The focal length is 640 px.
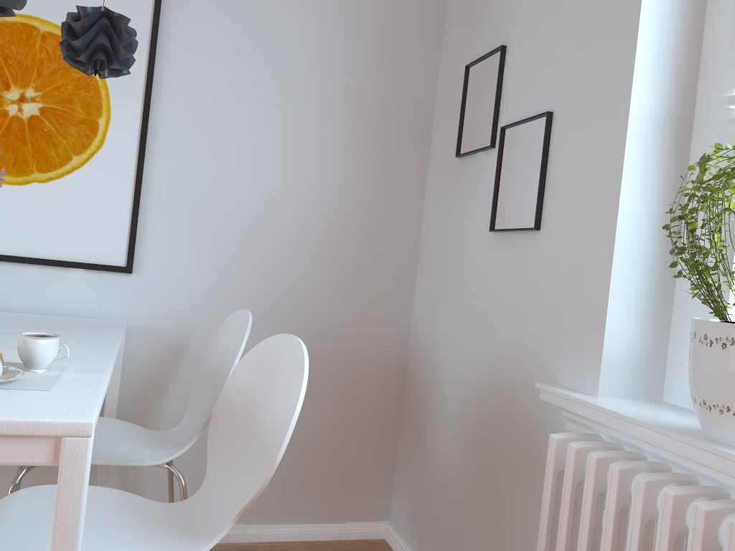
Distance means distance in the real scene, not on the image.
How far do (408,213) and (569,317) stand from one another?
3.32 ft

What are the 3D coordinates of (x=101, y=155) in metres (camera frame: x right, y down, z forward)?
(-0.82, -0.38, 2.12)

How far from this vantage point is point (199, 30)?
2.21 m

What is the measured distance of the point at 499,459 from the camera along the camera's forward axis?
1.79m

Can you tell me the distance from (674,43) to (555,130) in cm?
34

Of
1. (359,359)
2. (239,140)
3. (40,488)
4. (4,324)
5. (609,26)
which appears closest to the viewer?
(40,488)

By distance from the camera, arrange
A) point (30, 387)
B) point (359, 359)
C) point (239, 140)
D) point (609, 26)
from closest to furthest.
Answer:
point (30, 387)
point (609, 26)
point (239, 140)
point (359, 359)

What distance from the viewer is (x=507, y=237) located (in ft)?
6.15

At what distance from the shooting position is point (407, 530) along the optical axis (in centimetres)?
232

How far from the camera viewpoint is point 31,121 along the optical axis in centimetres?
206

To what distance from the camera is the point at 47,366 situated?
1229 mm

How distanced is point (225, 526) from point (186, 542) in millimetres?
90

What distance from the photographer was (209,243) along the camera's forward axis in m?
2.25

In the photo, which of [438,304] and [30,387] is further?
[438,304]

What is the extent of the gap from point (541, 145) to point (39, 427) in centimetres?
140

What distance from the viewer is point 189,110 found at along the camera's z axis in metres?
2.21

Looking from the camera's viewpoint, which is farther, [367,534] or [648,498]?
[367,534]

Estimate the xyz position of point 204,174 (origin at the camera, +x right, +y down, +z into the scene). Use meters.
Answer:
(-0.51, -0.33, 2.23)

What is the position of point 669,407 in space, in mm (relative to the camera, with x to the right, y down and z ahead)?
(713, 308, 1414)

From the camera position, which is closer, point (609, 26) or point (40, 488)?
point (40, 488)

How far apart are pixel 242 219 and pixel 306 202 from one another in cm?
24

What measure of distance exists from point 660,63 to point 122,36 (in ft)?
4.05

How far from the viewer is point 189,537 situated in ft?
4.31
